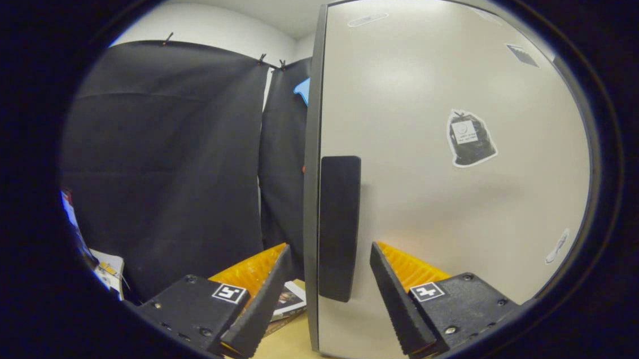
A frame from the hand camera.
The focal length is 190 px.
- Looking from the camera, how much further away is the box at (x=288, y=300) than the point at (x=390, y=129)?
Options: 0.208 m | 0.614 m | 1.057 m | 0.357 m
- 0.208 m
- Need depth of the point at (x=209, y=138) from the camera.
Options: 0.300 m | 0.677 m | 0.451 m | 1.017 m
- 0.677 m
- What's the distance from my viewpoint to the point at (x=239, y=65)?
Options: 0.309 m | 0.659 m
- 0.659 m
